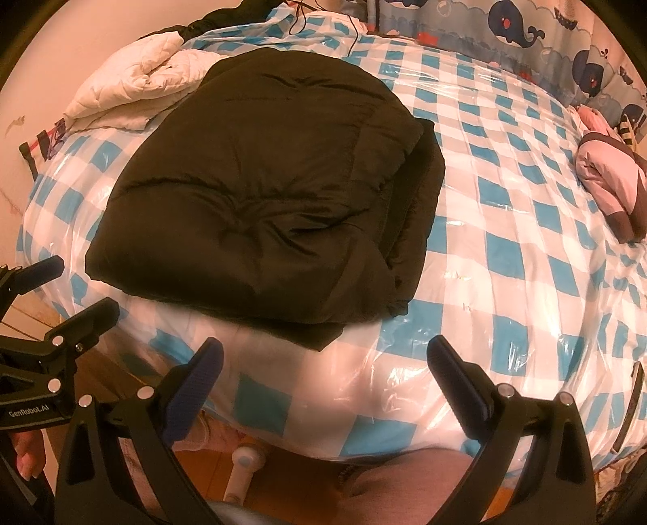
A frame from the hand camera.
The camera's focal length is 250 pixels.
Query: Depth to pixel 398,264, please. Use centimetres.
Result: 18.1 cm
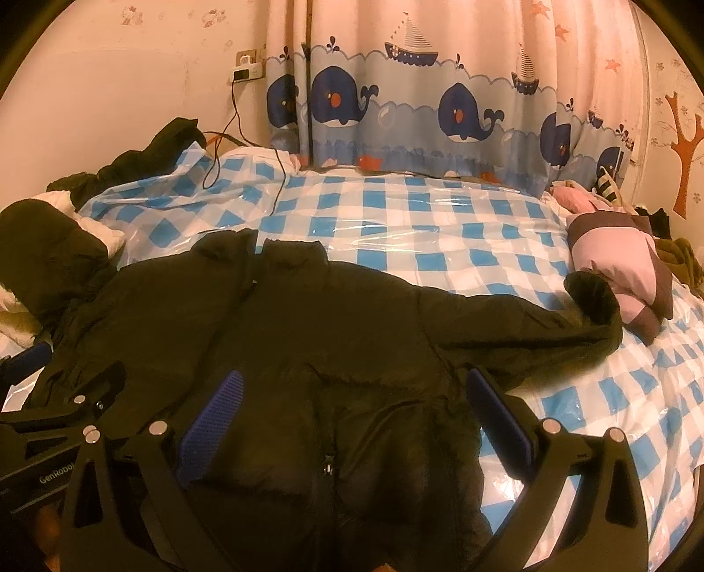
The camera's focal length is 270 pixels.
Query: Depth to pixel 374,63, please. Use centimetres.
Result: 63.8 cm
